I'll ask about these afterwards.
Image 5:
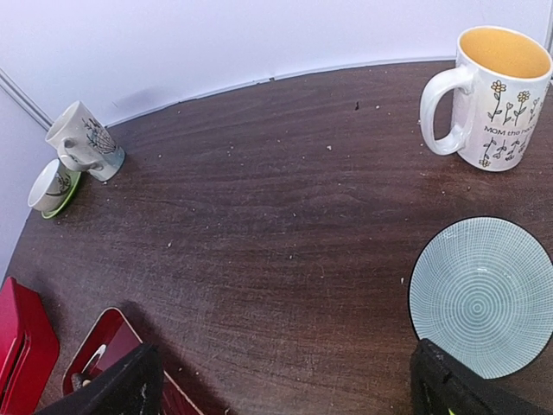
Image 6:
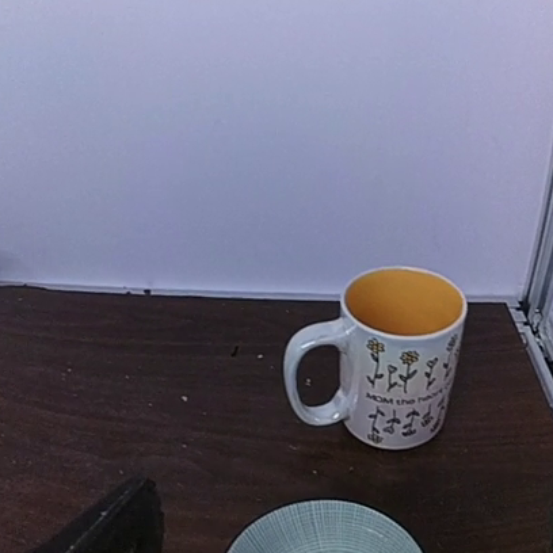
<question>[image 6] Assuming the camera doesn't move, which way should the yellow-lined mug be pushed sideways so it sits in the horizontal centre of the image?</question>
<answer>left</answer>
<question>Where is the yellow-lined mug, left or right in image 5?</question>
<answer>right</answer>
